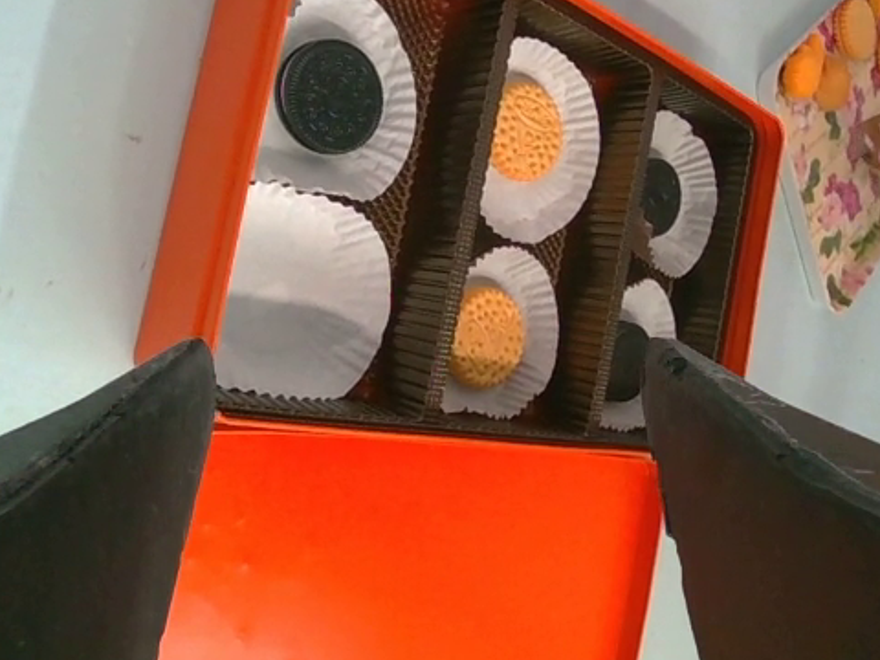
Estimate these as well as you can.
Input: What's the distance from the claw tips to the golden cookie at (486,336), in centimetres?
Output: I'd put it at 23.3 cm.
